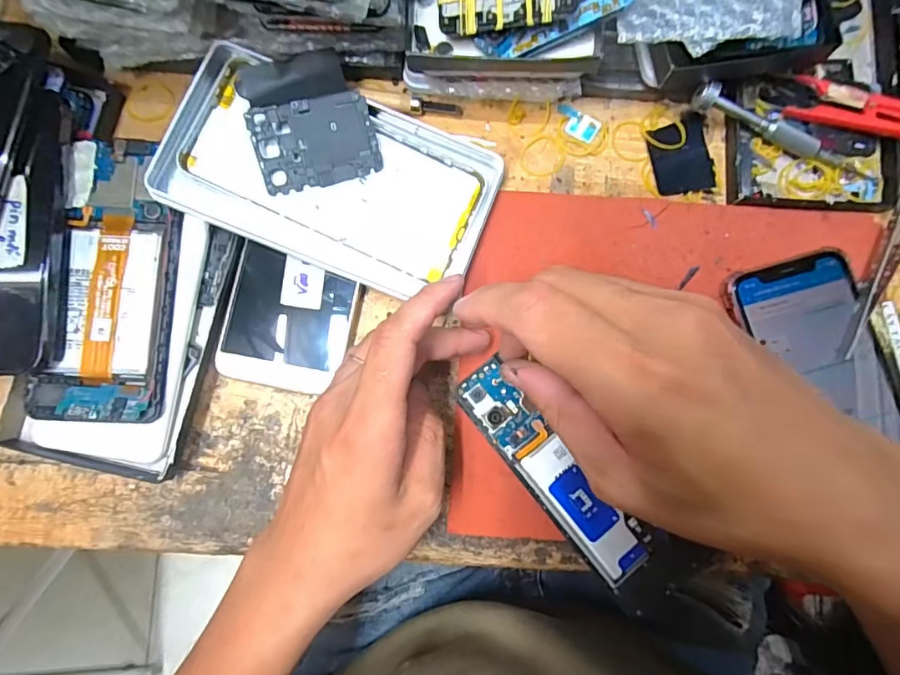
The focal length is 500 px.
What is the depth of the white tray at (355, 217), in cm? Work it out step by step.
Opposite edges: (174, 113), (477, 242)
True size ≈ 18.9 cm
Size in pixels = √((477 - 174)² + (242 - 113)²) = 329 px
Distance from the camera = focal length × true size / size in pixels = 500 × 18.9 / 329 = 28.7 cm
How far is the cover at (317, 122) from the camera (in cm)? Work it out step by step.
Opposite edges: (290, 57), (326, 187)
True size ≈ 7.7 cm
Size in pixels = √((326 - 290)² + (187 - 57)²) = 135 px
Distance from the camera = focal length × true size / size in pixels = 500 × 7.7 / 135 = 28.5 cm
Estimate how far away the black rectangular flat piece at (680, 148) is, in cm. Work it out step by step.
Opposite edges: (687, 111), (702, 192)
True size ≈ 5.1 cm
Size in pixels = √((702 - 687)² + (192 - 111)²) = 82 px
Distance from the camera = focal length × true size / size in pixels = 500 × 5.1 / 82 = 31.1 cm
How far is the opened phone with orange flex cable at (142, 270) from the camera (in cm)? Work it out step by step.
Opposite edges: (128, 142), (92, 421)
True size ≈ 15.6 cm
Size in pixels = √((128 - 92)² + (421 - 142)²) = 281 px
Distance from the camera = focal length × true size / size in pixels = 500 × 15.6 / 281 = 27.8 cm
